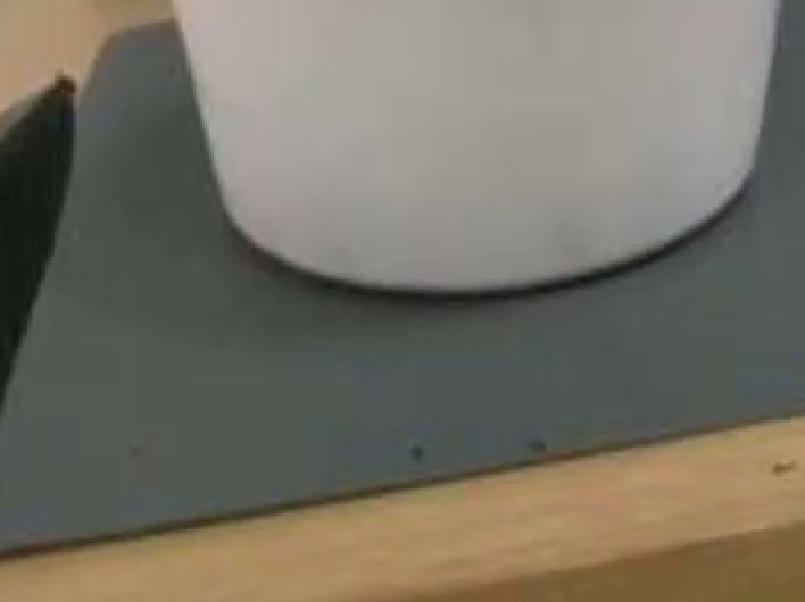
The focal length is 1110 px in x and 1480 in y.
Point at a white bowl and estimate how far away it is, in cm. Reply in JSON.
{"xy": [480, 14], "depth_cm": 28.5}
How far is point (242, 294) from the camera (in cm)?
34.7
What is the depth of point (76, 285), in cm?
36.6
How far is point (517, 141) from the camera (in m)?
0.301
